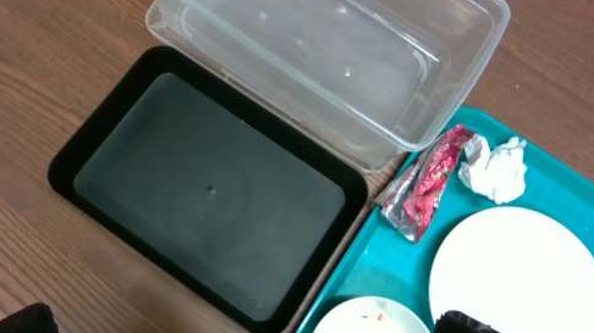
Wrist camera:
Should a rope on the plate near <516, 273> be pulled rightwards to centre it in the frame?
no
Would tapping the red wrapper from the right move it closer to the middle of the image?
yes
Suppose you trimmed away the left half of the picture. Would most of the red wrapper remain?
yes
